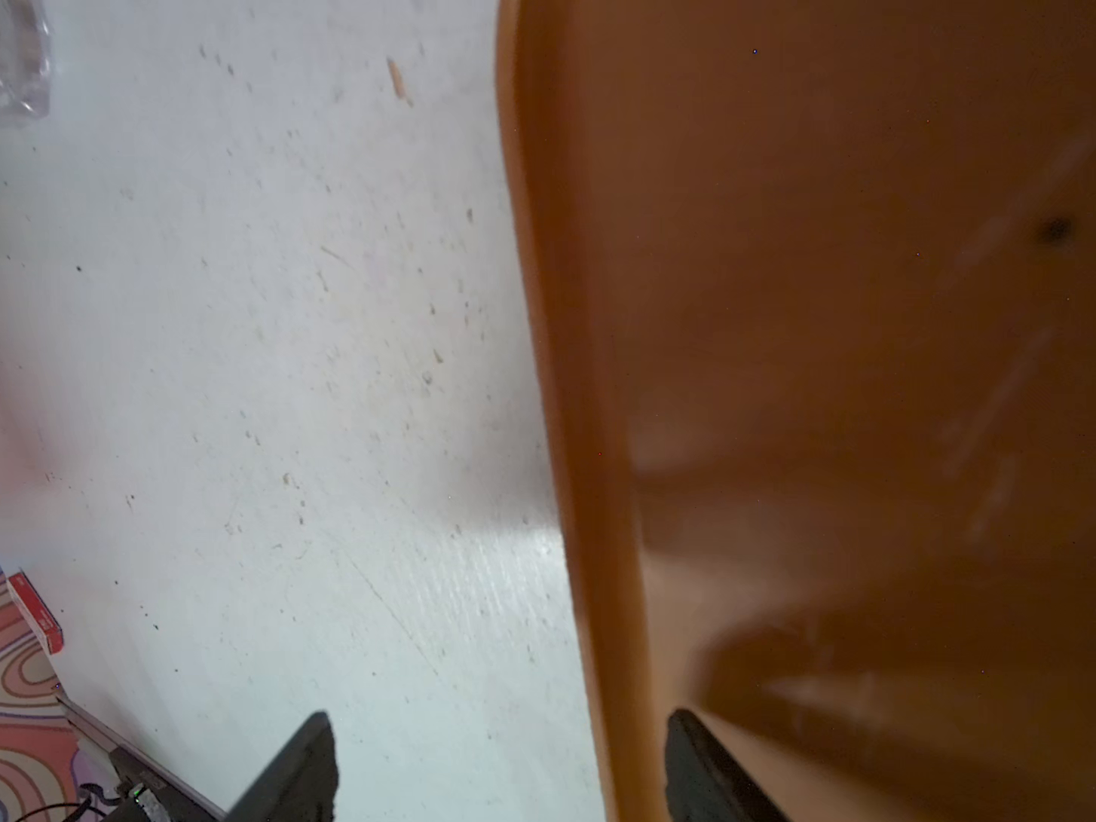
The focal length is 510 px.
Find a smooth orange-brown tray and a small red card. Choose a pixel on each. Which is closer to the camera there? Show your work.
Smooth orange-brown tray: at (879, 230), depth ≈ 6.1 cm
Small red card: at (30, 600), depth ≈ 46.1 cm
Depths: 6.1 < 46.1
Answer: smooth orange-brown tray
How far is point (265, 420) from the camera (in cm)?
15.5
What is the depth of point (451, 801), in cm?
16.9
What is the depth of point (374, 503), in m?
0.138
